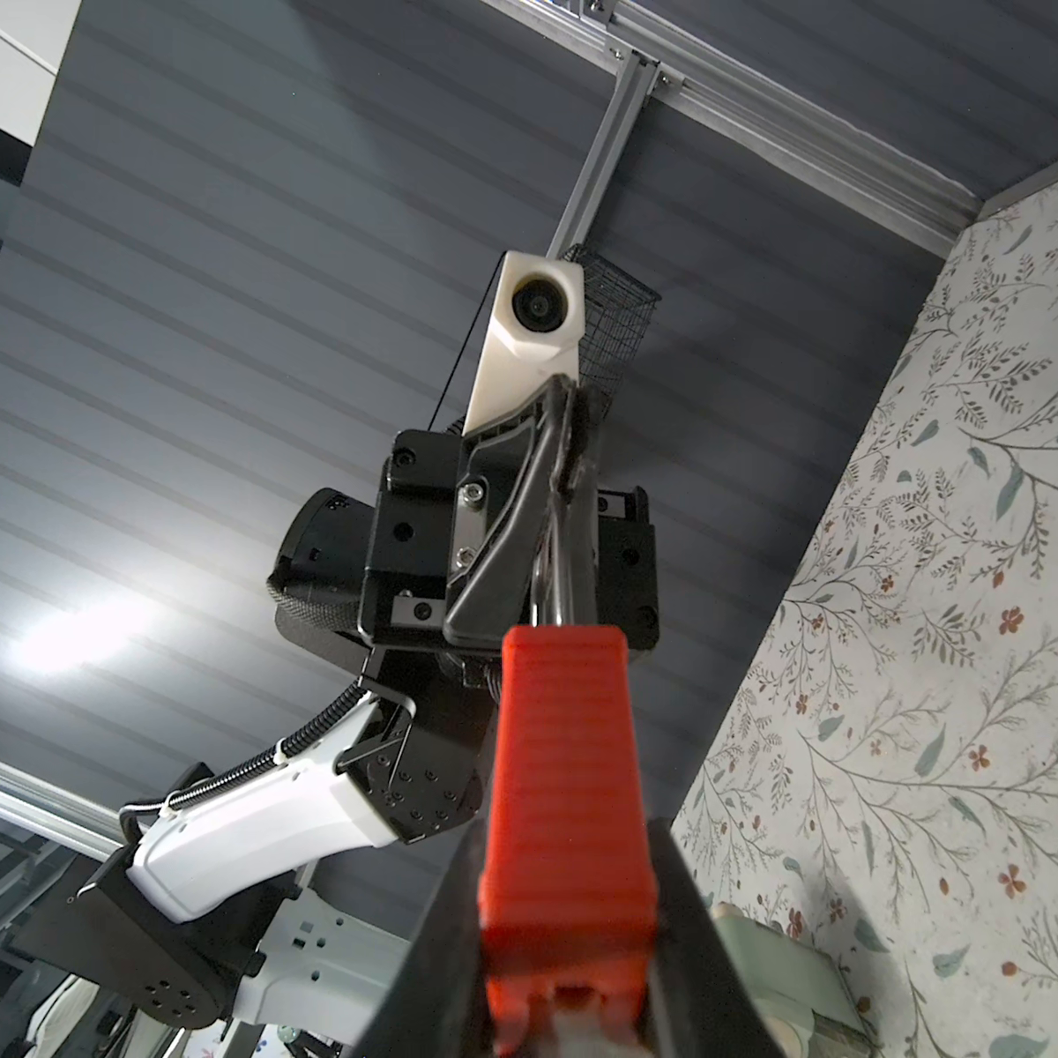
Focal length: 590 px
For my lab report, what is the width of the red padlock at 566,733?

0.019 meters

